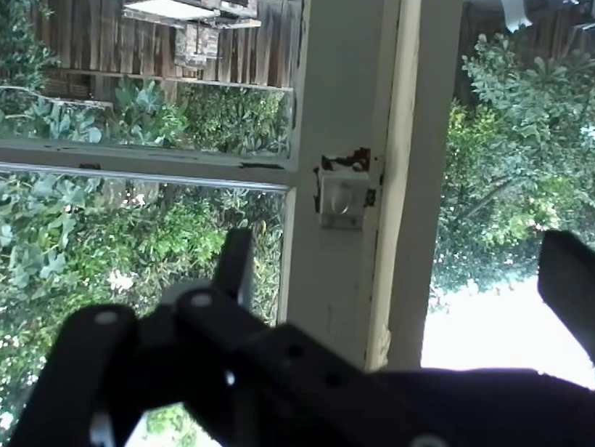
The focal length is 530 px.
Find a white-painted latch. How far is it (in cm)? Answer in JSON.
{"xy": [345, 198], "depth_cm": 32.7}
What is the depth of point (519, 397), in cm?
8.9
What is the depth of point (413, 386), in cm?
9.1
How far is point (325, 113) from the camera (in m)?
0.34
